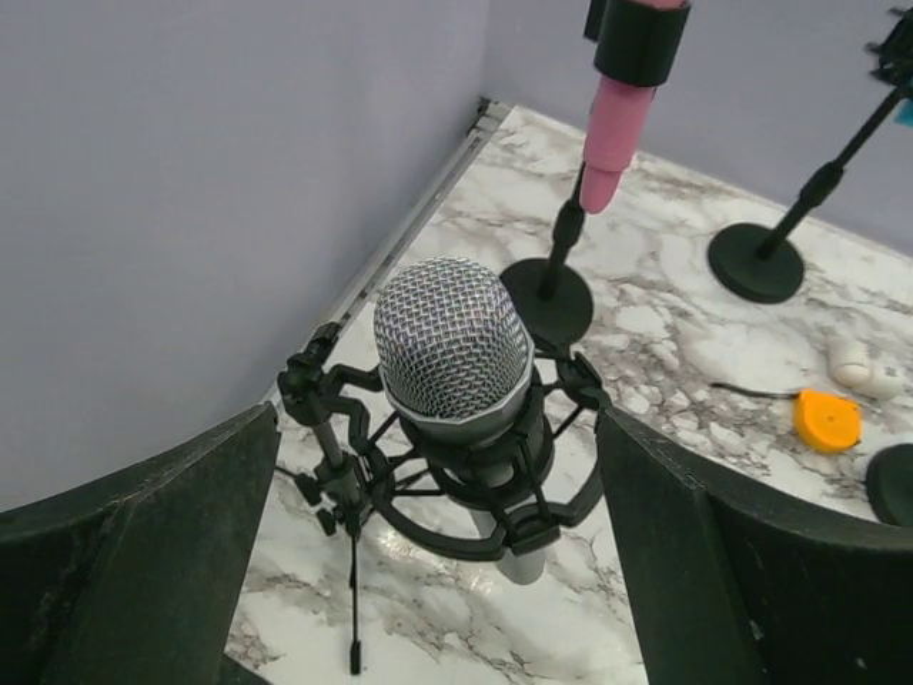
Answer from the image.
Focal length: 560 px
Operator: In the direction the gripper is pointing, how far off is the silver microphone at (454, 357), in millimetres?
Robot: 17 mm
